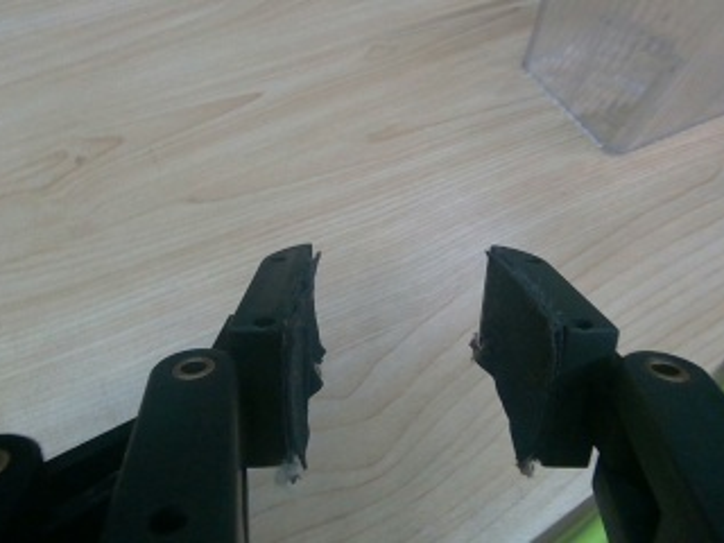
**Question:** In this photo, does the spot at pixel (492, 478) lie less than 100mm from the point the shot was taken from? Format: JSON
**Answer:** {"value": false}

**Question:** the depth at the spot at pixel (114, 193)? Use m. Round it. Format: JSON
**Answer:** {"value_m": 0.22}

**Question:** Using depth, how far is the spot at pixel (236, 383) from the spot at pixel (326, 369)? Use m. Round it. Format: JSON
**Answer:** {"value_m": 0.11}

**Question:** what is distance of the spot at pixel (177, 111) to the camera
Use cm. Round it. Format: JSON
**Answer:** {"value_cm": 24}

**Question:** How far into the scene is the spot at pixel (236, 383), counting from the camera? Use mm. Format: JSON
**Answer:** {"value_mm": 69}

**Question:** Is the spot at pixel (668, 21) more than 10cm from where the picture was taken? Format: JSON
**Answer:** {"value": true}

